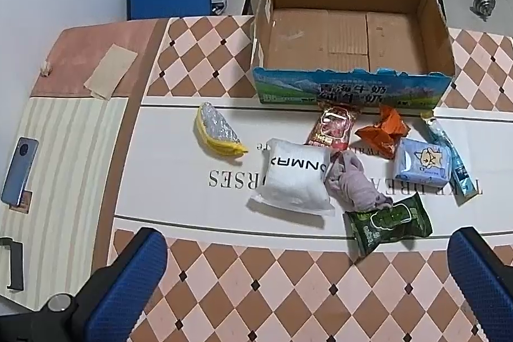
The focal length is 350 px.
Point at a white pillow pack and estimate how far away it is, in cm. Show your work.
Position in the image: (295, 177)
Edge pixels: (291, 210), (303, 144)
Size in the image = √((303 - 291)² + (210 - 144)²) = 67 px
True size ≈ 8.6 cm
Depth = focal length · true size / size in the image = 350 · 8.6 / 67 = 44.9 cm
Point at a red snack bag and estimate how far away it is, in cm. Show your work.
Position in the image: (331, 127)
Edge pixels: (316, 122), (350, 132)
Size in the image = √((350 - 316)² + (132 - 122)²) = 35 px
True size ≈ 4.9 cm
Depth = focal length · true size / size in the image = 350 · 4.9 / 35 = 49.0 cm
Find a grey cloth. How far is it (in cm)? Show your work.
Position in the image: (353, 182)
Edge pixels: (330, 158), (372, 211)
Size in the image = √((372 - 330)² + (211 - 158)²) = 68 px
True size ≈ 9.0 cm
Depth = focal length · true size / size in the image = 350 · 9.0 / 68 = 46.3 cm
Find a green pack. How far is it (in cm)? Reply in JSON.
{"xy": [388, 222], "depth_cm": 40.2}
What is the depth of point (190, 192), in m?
0.457
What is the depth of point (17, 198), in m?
0.432
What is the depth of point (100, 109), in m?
0.527
